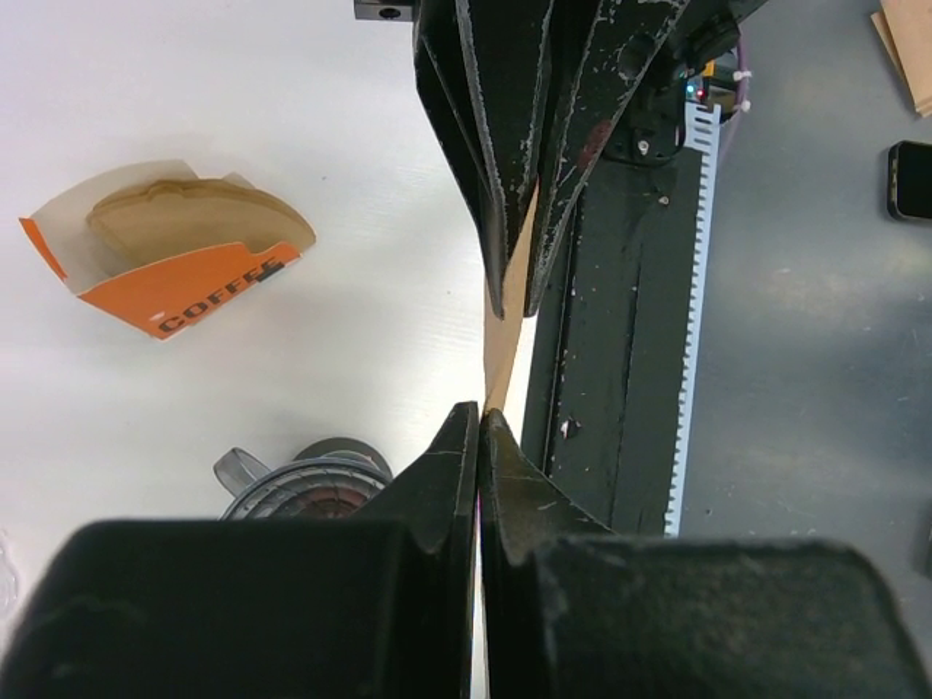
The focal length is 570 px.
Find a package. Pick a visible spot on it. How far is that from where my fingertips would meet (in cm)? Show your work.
Where the fingertips would meet: at (477, 424), depth ≈ 14.9 cm
Package: at (156, 243), depth ≈ 38.8 cm
Ahead = object depth - fingertip depth = 38.8 - 14.9 = 23.9 cm
Right of the fingertips ≈ -21.9 cm
Down from the fingertips ≈ -9.2 cm
Distance = √(ahead² + right² + down²) = √(23.9² + (-21.9)² + (-9.2)²) = 33.7 cm
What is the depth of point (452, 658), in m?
0.068
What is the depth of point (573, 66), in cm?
11.9
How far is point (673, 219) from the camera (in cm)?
53.3
